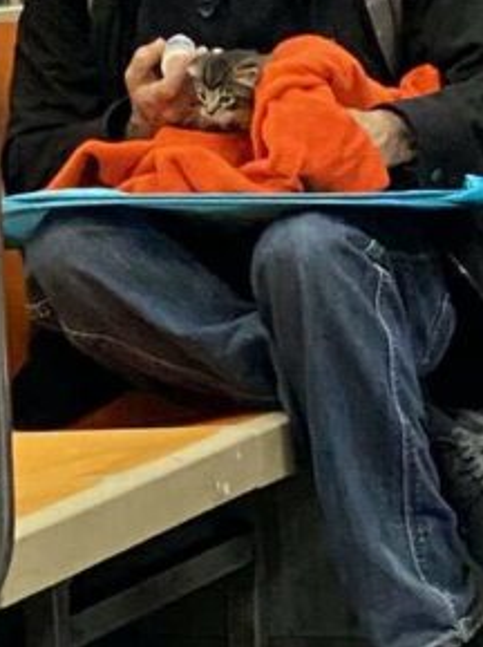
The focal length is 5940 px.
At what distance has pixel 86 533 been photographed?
20.3ft

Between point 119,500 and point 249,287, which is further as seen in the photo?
point 249,287

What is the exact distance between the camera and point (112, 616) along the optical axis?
730 cm

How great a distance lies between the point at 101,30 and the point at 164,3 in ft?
0.38

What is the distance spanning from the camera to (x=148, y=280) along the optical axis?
287 inches

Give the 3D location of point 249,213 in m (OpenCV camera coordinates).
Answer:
(0.01, -0.13, 7.19)

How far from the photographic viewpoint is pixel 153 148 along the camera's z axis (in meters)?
7.38

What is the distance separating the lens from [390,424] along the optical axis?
23.2 feet

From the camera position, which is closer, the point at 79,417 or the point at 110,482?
the point at 110,482

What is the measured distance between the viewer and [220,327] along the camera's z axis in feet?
23.8

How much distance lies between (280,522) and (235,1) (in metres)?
1.10

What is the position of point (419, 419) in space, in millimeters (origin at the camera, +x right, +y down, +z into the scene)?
(214, 116, 7139)

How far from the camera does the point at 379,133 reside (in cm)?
726

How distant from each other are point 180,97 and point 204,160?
126 millimetres

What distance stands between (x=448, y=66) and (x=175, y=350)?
56cm

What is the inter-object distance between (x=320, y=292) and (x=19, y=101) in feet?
2.65

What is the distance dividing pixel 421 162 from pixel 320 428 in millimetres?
422

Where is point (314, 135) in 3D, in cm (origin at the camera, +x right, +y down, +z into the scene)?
(9, -23, 721)

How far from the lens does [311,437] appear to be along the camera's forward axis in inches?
279

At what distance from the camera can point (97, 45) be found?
25.5ft
